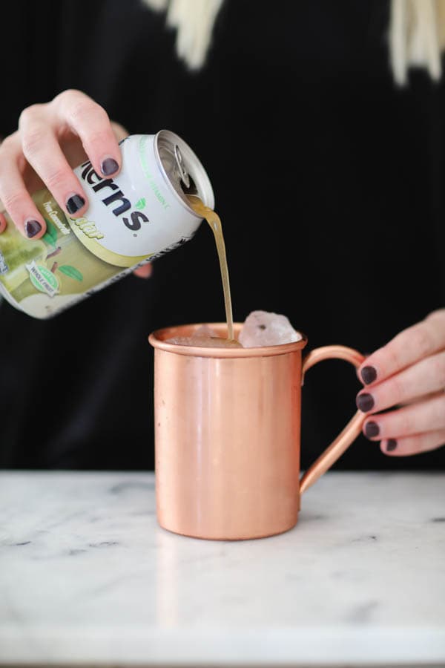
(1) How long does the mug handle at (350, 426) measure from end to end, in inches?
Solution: about 3.2in
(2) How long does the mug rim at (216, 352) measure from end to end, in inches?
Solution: about 3.1in
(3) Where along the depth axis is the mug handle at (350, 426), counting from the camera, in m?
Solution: about 0.633m
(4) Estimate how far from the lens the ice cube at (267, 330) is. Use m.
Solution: about 0.638m
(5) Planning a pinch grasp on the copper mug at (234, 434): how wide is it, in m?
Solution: about 0.099m
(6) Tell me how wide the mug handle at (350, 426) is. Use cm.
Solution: about 3.9cm
